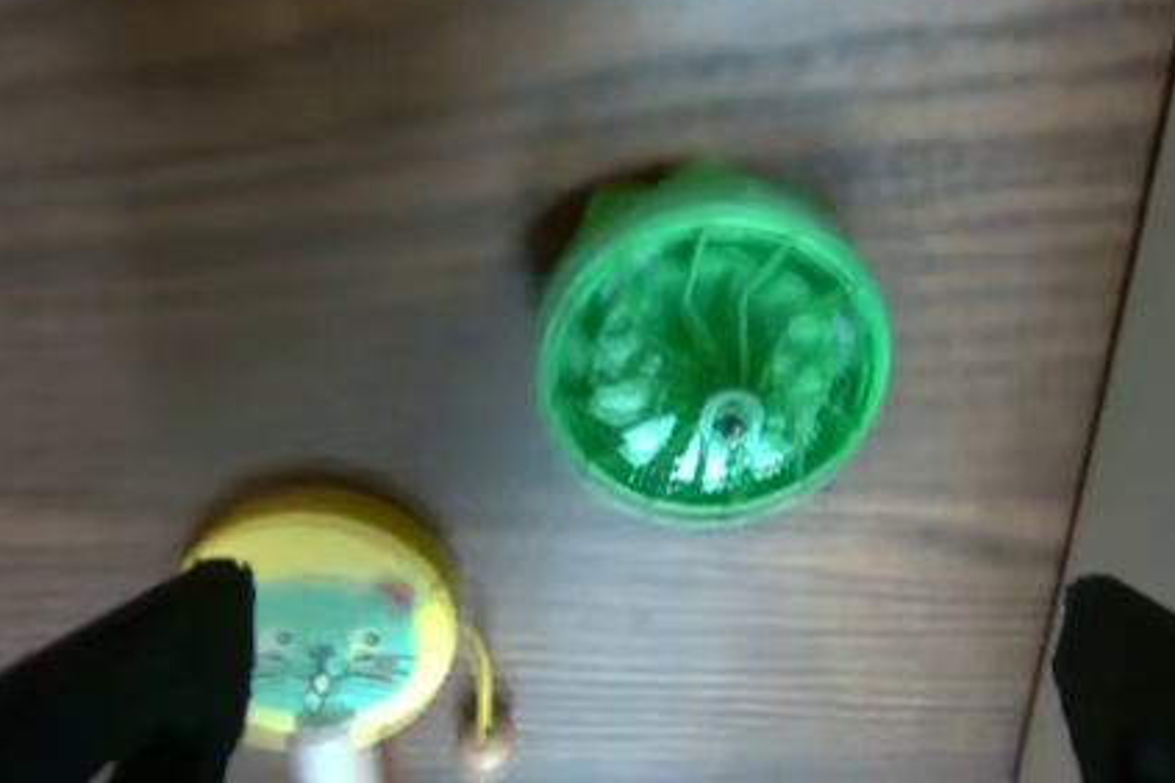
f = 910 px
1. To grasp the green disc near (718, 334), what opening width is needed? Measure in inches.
Something like 2.0 in.
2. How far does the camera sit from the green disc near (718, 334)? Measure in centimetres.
Estimated at 12.7 cm.
